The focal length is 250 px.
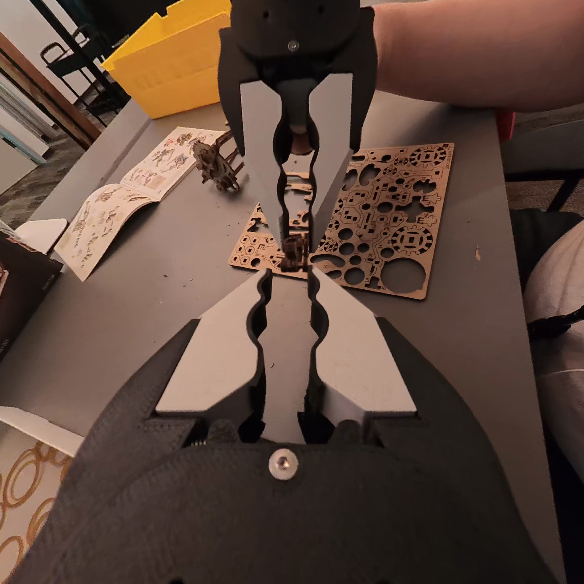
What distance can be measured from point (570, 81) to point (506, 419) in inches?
11.40

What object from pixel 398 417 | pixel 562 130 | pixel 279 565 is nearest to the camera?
pixel 279 565

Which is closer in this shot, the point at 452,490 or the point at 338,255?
the point at 452,490

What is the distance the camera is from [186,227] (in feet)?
1.023

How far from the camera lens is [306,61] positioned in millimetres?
144

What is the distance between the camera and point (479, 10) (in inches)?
7.85

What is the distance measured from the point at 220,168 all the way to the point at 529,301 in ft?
1.139

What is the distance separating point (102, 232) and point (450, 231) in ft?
1.388

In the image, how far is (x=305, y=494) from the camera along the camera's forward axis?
1.82 inches

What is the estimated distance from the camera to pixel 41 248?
407 mm

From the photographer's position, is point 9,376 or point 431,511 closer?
point 431,511

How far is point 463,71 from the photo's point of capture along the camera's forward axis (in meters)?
0.220

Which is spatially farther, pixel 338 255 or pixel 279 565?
pixel 338 255

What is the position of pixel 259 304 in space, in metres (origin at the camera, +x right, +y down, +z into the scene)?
(-0.013, 0.005, 0.102)

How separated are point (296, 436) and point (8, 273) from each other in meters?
0.398

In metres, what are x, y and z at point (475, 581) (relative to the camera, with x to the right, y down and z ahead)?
(0.027, 0.043, 0.037)

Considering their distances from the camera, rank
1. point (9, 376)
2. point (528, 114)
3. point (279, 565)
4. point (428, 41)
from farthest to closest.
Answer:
point (528, 114) → point (9, 376) → point (428, 41) → point (279, 565)

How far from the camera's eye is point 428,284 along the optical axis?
0.183m

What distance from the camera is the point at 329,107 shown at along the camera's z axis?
144 millimetres

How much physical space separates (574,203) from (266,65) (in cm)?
125.9

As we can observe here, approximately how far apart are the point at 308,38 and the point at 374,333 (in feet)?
0.541

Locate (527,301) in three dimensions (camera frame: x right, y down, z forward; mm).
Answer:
(221, 9, 233)

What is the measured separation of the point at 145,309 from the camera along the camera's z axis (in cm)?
26.6
